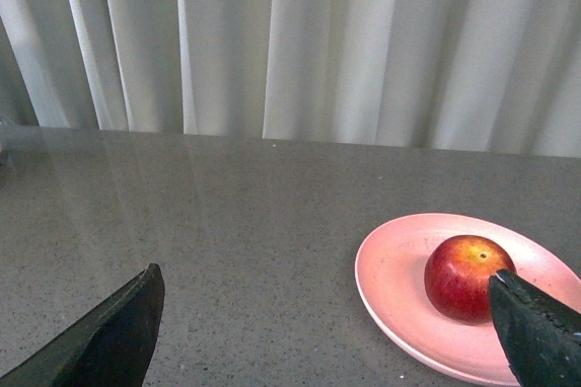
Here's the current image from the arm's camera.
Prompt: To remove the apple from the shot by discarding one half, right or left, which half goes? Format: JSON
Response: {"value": "right"}

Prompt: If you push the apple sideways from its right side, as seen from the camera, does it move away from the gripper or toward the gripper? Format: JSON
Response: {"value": "toward the gripper"}

